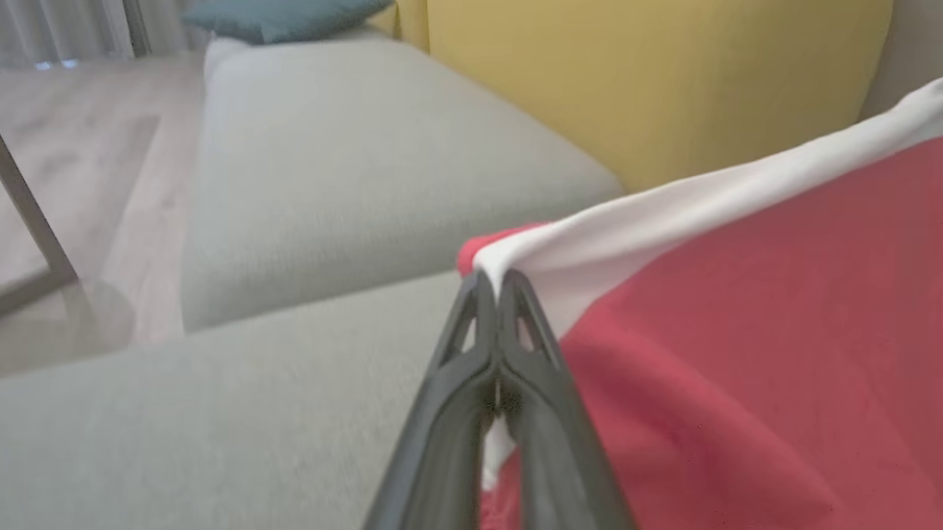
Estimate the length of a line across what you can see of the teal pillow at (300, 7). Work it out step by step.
True size ≈ 64.7 cm
Endpoints: (182, 17), (393, 1)
Size in the image = √((393 − 182)² + (17 − 1)²) = 212 px
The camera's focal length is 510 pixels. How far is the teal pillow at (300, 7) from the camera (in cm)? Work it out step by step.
Distance from the camera = focal length × true size / size in the image = 510 × 64.7 / 212 = 155.6 cm
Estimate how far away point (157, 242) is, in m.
1.181
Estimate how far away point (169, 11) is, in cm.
296.0
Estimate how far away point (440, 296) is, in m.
0.412
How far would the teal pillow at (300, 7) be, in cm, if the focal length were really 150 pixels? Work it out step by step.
Distance from the camera = focal length × true size / size in the image = 150 × 64.7 / 212 = 45.8 cm
